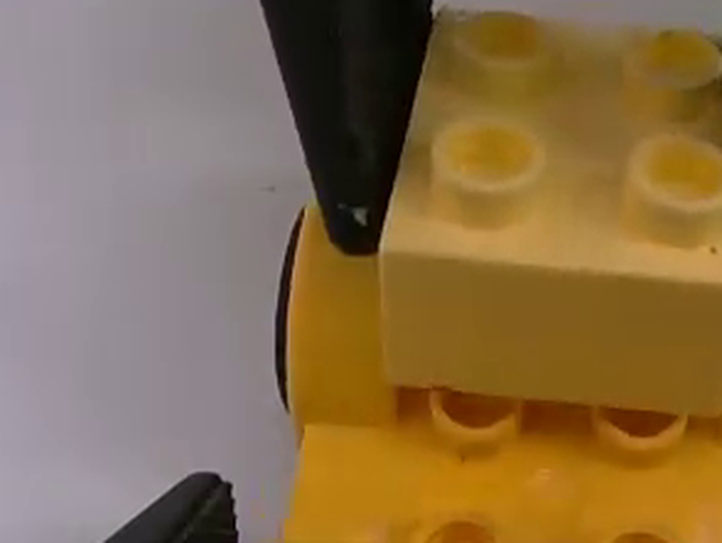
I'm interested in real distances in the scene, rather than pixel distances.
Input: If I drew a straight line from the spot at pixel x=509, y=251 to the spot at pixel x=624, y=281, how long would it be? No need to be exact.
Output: 1 cm
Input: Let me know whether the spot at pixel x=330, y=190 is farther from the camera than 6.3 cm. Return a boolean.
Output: true
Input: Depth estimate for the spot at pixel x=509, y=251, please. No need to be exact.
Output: 8 cm
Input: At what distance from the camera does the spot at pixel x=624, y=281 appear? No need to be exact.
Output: 8 cm
